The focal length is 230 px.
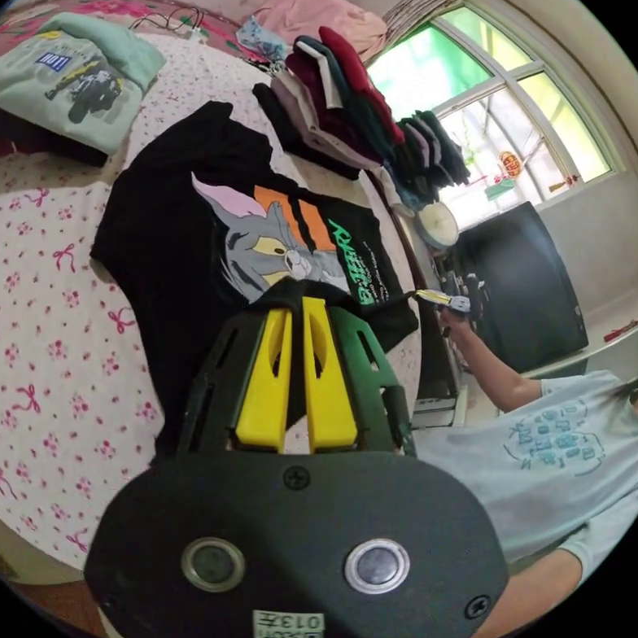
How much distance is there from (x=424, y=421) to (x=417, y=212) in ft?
3.602

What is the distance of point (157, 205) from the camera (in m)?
0.214

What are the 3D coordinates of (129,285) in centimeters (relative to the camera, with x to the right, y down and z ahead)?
(-19.3, -3.1, 18.3)

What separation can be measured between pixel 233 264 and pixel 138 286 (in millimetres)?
129

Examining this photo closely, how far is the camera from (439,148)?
737mm

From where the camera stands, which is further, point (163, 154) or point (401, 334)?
point (401, 334)

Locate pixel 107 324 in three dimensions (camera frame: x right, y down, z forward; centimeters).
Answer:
(-20.3, 1.0, 16.2)

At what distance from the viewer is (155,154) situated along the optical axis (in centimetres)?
21.7

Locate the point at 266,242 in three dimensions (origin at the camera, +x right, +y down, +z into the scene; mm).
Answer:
(-83, -121, 344)

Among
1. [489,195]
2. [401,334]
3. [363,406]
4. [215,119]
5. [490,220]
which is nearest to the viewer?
[363,406]

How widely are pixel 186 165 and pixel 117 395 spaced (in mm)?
315

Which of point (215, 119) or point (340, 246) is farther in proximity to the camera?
point (340, 246)

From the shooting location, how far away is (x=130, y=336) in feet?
0.584

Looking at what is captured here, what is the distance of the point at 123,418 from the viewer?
15.3cm

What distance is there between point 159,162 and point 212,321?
0.241 meters

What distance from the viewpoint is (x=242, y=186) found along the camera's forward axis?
33.2cm

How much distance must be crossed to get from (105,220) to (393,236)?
0.909 meters

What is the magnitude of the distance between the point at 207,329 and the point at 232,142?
0.358 m

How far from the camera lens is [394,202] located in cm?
89.0

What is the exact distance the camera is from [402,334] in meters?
0.633

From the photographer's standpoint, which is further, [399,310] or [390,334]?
[399,310]

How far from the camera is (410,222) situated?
1.085 m

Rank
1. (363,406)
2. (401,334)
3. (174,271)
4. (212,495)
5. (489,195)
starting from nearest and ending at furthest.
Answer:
(212,495), (363,406), (174,271), (401,334), (489,195)
